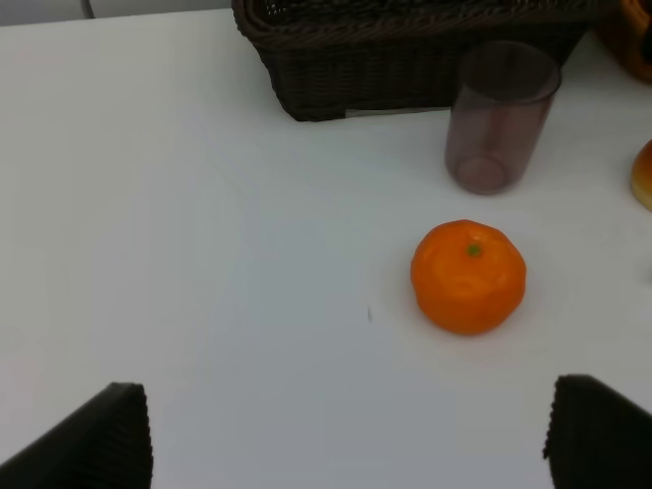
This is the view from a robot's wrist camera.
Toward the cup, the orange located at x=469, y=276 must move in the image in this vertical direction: up.
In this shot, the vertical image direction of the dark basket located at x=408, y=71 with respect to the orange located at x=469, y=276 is up.
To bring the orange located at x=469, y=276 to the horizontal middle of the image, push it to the left.
